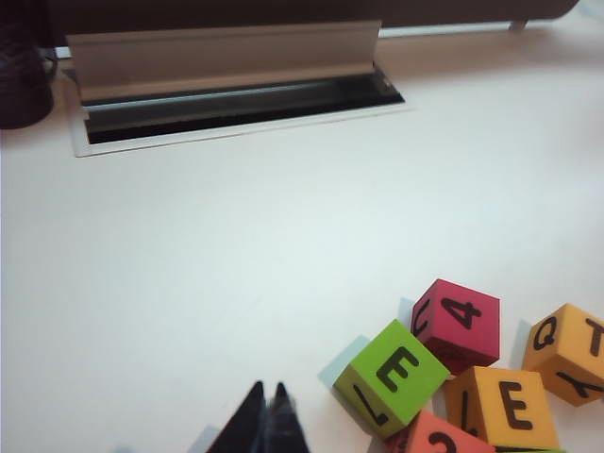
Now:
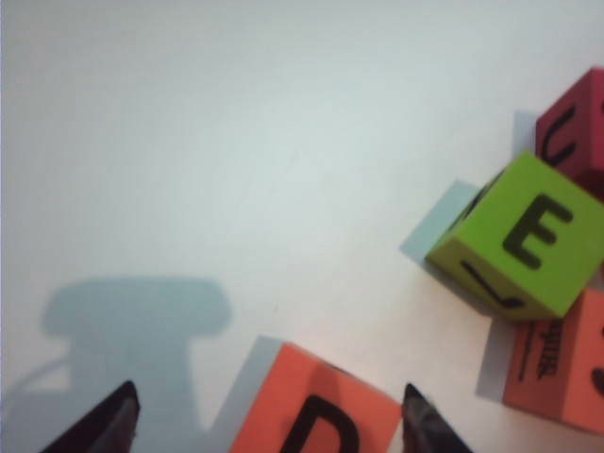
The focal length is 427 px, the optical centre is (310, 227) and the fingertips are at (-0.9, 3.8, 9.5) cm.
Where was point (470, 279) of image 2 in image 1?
[359, 401]
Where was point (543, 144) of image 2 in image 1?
[414, 321]
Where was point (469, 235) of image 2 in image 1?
[358, 364]
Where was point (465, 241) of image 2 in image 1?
[355, 368]
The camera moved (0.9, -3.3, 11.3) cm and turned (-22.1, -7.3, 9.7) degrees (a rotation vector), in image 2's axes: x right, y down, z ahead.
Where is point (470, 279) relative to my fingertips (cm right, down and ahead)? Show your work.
Match in image 1: (359, 401)
Lens distortion: small
Corrected for the turn = (359, 401) rotated by (22.1, 7.3, -9.7) degrees = (424, 216)
Parallax in y = 216 - 279 = -63 px
Pixels from centre = 216 - 227 = -11 px
Depth = (focal length × move down - pixels from centre × move ahead) / parallax = (427 × (-3.3) - (-11) × 11.3) / (-63) = (-1409.1 - (-124.3)) / (-63) = -1284.8 / (-63) = 20.4 cm
Right of the camera = (x - centre x) × depth / focal length = (470 - 310) × 20.4 / 427 = 7.6 cm
Down from the camera = (y - centre y) × depth / focal length = (279 - 227) × 20.4 / 427 = 2.5 cm
From the fingertips = (right, down, depth) - fingertips = (7.6, 2.5, 20.4) - (-0.9, 3.8, 9.5) = (8.5, -1.3, 10.9) cm
Between the fingers? no
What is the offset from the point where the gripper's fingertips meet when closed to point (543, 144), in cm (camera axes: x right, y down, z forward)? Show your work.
Match in image 1: (414, 321)
Lens distortion: small
Corrected for the turn = (414, 321) rotated by (22.1, 7.3, -9.7) degrees = (475, 131)
Parallax in x = 475 - 543 = -68 px
Pixels from centre = 475 - 310 = 165 px
Depth = (focal length × move right - pixels from centre × move ahead) / parallax = (427 × 0.9 - 165 × 11.3) / (-68) = (384.3 - 1864.5) / (-68) = -1480.2 / (-68) = 21.8 cm
Right of the camera = (x - centre x) × depth / focal length = (543 - 310) × 21.8 / 427 = 11.9 cm
Down from the camera = (y - centre y) × depth / focal length = (144 - 227) × 21.8 / 427 = -4.2 cm
From the fingertips = (right, down, depth) - fingertips = (11.9, -4.2, 21.8) - (-0.9, 3.8, 9.5) = (12.8, -8.0, 12.3) cm
Between the fingers? no
